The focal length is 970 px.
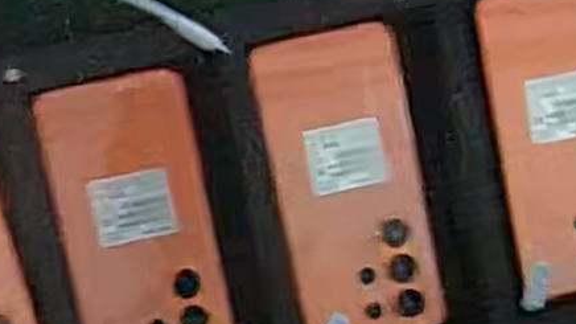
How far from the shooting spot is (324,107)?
0.520 metres

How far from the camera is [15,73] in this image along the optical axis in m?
0.484

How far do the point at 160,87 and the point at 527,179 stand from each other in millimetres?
207

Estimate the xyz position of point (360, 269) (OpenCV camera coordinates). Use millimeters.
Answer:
(39, 58, 528)

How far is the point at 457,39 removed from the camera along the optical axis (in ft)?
1.748

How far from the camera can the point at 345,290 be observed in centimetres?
52.7

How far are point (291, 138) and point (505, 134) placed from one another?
0.119 metres

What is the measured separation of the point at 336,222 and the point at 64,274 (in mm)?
147

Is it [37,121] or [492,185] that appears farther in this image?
[492,185]

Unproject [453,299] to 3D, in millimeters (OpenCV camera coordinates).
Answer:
(92, 77, 544)

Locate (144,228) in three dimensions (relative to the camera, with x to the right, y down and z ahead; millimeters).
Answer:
(-76, 35, 511)

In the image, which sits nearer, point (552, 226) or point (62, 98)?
point (62, 98)

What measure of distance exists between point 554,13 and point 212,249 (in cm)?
22.3

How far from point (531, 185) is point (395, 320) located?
10.6 cm

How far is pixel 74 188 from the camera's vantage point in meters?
0.502

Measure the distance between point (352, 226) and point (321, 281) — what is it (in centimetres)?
3.4

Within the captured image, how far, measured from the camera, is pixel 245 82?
509 millimetres

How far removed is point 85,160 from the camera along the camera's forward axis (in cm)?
50.2

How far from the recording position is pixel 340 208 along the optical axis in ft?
1.720

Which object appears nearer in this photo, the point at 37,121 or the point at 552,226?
the point at 37,121

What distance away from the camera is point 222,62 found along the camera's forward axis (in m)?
0.505
